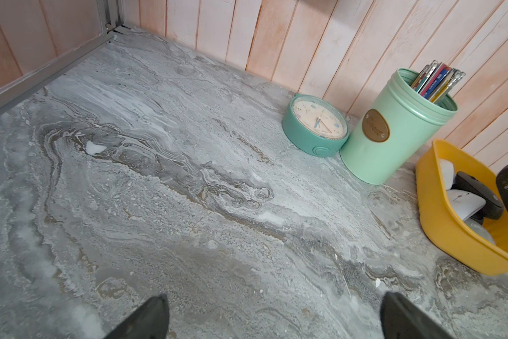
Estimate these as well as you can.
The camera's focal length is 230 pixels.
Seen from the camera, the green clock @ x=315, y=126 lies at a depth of thirty-nine centimetres.
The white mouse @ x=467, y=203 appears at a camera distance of thirty-seven centimetres.
